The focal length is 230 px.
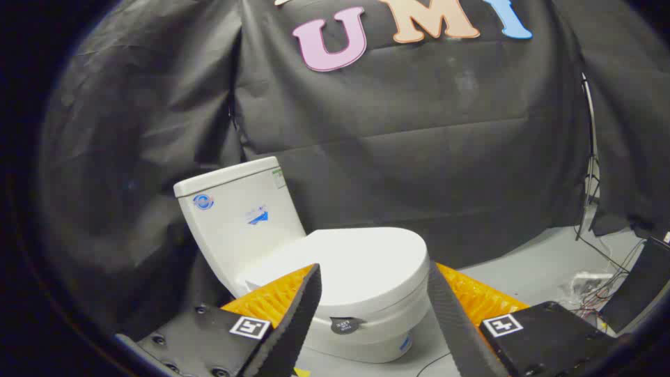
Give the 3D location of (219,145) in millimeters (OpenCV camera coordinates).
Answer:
(-479, -192, 835)

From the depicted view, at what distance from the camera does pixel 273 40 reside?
0.782m

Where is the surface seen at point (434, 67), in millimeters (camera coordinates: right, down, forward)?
(323, -481, 627)

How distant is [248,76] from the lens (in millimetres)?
862

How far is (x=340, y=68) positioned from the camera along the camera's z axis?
0.740m

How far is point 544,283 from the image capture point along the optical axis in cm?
48.6

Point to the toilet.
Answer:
(362,270)

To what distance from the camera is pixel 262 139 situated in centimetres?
90.5

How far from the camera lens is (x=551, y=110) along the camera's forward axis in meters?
0.509

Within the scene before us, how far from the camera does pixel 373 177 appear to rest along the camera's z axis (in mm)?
800

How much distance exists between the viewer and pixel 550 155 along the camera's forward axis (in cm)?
56.2

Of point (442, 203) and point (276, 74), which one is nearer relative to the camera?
point (442, 203)

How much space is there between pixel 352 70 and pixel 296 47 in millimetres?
300

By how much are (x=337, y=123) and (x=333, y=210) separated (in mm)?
375

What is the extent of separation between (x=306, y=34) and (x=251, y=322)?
3.354 ft

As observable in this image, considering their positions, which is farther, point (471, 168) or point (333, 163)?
point (333, 163)

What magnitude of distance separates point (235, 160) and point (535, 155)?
116.1 cm
